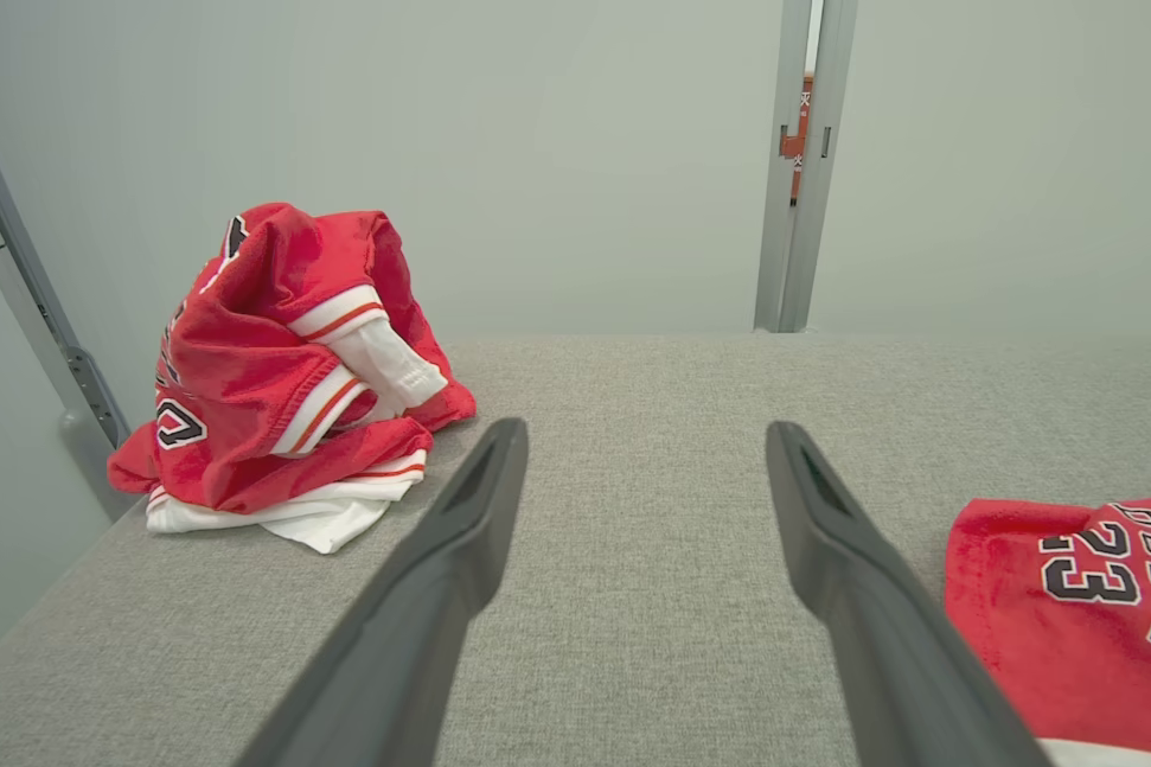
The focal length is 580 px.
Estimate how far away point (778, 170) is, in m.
0.71
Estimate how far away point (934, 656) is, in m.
0.06
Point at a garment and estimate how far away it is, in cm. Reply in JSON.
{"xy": [309, 392], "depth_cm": 26.9}
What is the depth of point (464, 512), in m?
0.08
